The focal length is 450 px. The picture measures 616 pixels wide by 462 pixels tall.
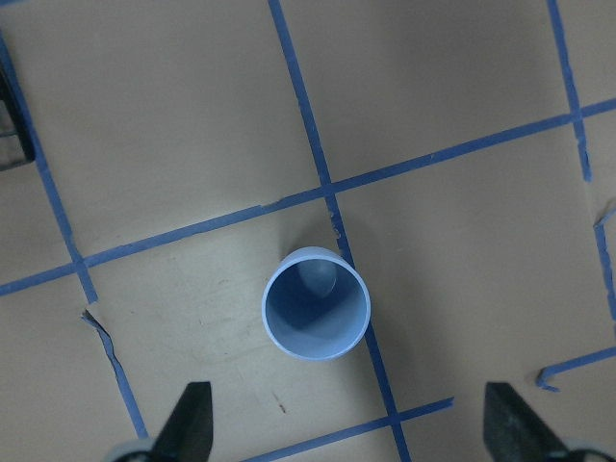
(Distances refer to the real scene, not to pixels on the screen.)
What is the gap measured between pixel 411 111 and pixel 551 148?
0.138 metres

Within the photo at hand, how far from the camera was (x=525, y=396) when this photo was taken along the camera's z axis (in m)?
0.448

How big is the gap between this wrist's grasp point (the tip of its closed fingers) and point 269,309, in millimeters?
189

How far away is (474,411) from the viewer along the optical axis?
17.65 inches

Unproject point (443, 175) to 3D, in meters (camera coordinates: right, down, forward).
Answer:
(0.122, -0.051, 0.415)

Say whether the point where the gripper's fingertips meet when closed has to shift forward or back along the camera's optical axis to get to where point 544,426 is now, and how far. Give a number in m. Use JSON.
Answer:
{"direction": "back", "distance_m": 0.044}

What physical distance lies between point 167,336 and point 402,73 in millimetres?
328

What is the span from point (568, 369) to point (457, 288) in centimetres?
14.5

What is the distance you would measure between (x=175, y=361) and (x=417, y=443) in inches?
10.04

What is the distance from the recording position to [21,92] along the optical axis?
1.277ft

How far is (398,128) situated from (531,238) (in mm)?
167

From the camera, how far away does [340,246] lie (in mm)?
420

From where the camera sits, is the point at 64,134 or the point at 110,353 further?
the point at 110,353

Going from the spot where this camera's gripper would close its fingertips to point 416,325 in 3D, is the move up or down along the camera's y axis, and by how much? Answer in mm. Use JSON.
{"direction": "down", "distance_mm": 35}

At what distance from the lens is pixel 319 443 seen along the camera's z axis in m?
0.446

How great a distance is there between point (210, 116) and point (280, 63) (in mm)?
79

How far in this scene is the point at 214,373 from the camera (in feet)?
1.417

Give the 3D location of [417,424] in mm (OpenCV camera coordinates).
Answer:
(106, 196, 448)

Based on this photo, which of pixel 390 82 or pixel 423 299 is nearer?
pixel 390 82

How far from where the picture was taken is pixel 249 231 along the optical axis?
1.360ft

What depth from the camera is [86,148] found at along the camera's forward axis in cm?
39.8

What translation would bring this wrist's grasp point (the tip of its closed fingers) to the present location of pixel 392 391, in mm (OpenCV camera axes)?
(68, 101, 282)

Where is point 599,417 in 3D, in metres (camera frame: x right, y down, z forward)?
(0.295, 0.192, 0.455)

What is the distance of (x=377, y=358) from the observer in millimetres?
437
